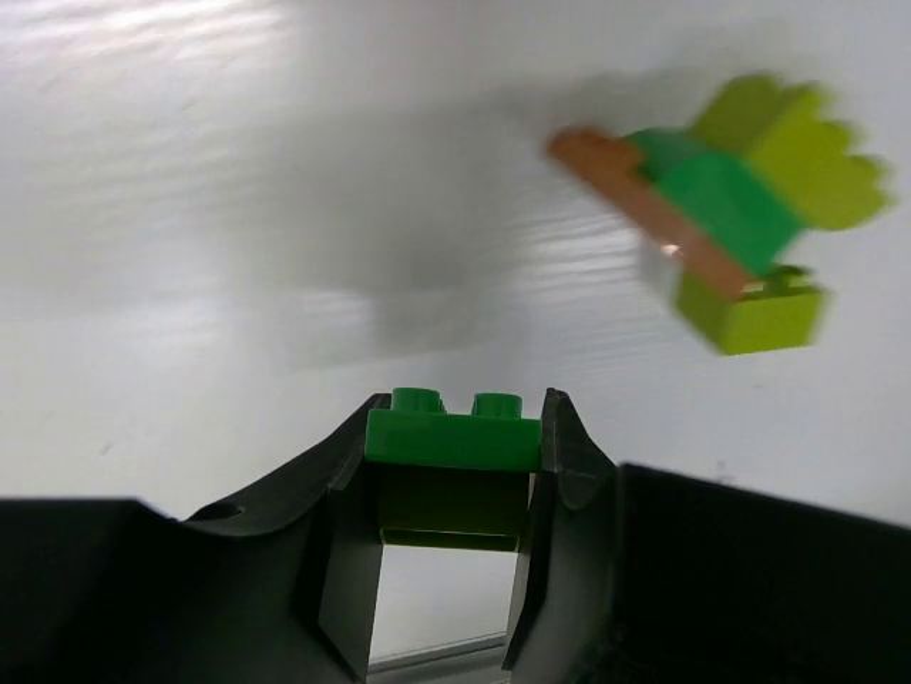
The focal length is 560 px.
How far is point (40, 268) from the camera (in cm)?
15.2
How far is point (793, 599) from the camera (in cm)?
3.4
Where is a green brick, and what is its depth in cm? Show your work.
Position in the image: (413, 433)
Edge pixels: (367, 424), (539, 434)
Apparent span = √((539 − 367)² + (434 − 424)²) = 172 px
True span ≈ 3.2 cm
Distance = focal length × true span / apparent span = 560 × 3.2 / 172 = 10.4 cm
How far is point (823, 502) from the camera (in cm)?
27.9
